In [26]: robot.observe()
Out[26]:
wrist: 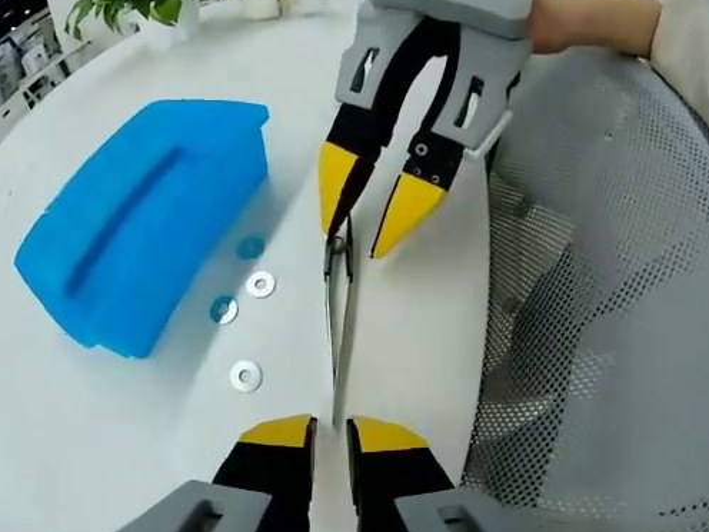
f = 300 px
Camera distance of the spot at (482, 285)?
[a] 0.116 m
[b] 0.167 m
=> [b] 0.167 m
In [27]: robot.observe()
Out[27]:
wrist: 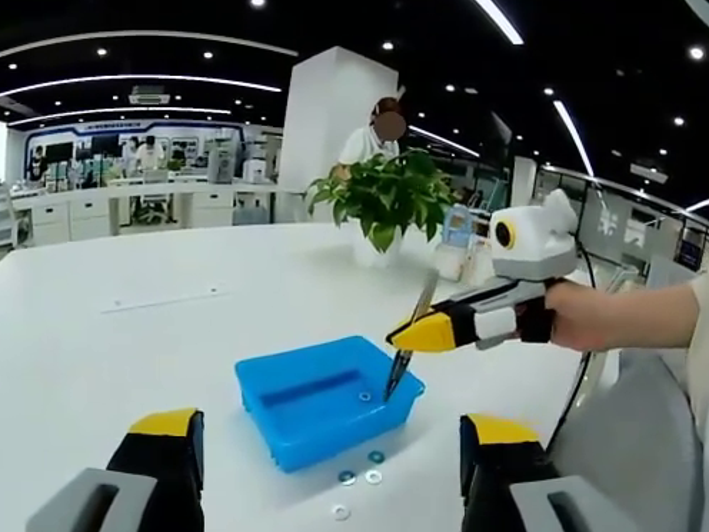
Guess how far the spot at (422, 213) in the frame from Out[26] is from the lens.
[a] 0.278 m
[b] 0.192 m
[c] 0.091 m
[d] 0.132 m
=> [d] 0.132 m
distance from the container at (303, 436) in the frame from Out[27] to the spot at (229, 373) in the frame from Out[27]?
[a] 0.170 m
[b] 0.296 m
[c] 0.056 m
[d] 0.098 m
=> [a] 0.170 m
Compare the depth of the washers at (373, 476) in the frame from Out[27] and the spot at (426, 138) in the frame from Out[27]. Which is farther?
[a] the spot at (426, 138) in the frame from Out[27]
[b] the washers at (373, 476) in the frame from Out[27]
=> [a] the spot at (426, 138) in the frame from Out[27]
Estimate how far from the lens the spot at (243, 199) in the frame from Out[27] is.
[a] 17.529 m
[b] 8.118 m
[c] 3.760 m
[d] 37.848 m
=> [c] 3.760 m
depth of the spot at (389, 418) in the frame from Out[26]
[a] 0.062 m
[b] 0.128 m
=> [b] 0.128 m
